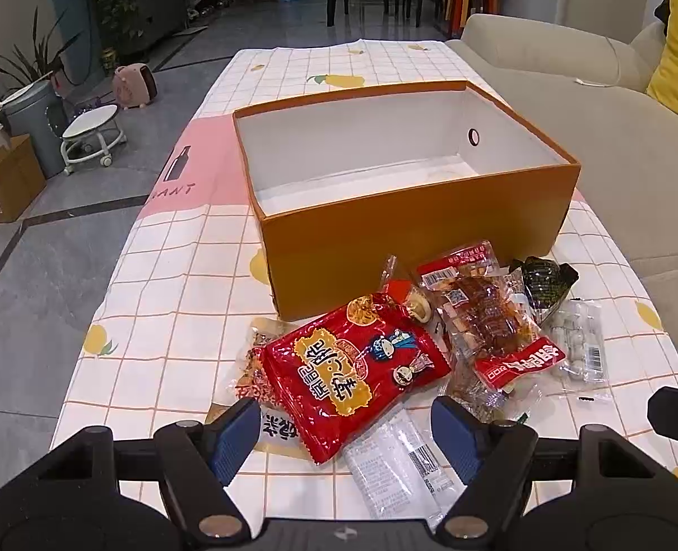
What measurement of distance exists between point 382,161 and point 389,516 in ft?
1.35

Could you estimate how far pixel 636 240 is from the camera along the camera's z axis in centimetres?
45.0

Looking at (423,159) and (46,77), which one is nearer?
(423,159)

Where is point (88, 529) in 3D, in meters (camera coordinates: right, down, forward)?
(-0.041, 0.040, 0.049)

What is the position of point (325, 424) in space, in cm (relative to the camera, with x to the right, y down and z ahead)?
(-0.9, 9.8, 26.6)

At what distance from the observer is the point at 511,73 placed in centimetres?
85.8

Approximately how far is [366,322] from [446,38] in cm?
295.2

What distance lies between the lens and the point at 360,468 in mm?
262

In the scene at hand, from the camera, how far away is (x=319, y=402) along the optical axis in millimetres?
271

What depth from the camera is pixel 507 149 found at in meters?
0.44

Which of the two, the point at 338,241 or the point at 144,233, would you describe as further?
the point at 144,233

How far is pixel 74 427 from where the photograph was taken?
0.29 meters

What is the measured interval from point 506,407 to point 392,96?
1.190 feet

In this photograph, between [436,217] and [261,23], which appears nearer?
[436,217]

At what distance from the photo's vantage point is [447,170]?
20.48 inches

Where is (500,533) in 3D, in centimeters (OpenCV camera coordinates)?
(2.7, 4.2, 5.6)

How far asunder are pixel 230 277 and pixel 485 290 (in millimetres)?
238

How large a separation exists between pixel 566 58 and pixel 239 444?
3.994 feet

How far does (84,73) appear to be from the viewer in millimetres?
2221

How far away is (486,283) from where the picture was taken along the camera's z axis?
316mm

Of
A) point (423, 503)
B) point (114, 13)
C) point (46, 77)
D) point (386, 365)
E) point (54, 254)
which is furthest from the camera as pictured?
point (114, 13)

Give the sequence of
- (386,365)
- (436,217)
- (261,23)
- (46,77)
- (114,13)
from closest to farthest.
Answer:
(386,365), (436,217), (46,77), (114,13), (261,23)

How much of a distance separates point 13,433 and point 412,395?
914 mm
